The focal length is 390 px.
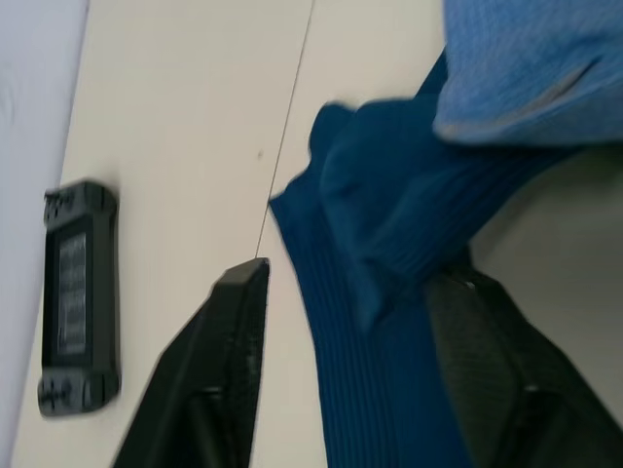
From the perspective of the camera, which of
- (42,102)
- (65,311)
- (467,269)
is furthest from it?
(42,102)

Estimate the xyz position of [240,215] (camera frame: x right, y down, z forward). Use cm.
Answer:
(-4.6, -1.1, 26.1)

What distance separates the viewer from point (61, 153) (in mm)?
504

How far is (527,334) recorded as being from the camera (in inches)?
2.52

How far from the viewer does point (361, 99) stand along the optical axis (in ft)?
0.65

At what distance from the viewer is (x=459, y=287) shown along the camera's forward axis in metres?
0.08

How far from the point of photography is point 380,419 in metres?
0.17

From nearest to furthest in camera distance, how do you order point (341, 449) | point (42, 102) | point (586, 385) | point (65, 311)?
point (586, 385) → point (341, 449) → point (65, 311) → point (42, 102)

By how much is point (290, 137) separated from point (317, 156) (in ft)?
0.13

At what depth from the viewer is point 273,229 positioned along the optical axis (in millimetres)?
238

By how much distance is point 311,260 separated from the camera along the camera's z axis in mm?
204

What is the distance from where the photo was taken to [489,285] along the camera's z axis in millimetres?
73

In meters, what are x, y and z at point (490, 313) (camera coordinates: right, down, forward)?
(0.032, 0.014, 0.068)

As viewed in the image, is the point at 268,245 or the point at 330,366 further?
the point at 268,245

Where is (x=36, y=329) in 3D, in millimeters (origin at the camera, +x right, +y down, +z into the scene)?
(-368, 131, 514)

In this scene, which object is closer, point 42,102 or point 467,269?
point 467,269

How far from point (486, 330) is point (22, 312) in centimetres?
60.8

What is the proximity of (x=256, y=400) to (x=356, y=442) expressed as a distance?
122 millimetres

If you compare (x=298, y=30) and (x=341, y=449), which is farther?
(x=298, y=30)

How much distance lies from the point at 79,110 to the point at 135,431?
570 millimetres

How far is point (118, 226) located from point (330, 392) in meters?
0.29

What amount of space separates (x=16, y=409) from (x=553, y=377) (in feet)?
2.18

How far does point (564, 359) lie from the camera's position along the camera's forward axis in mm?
61
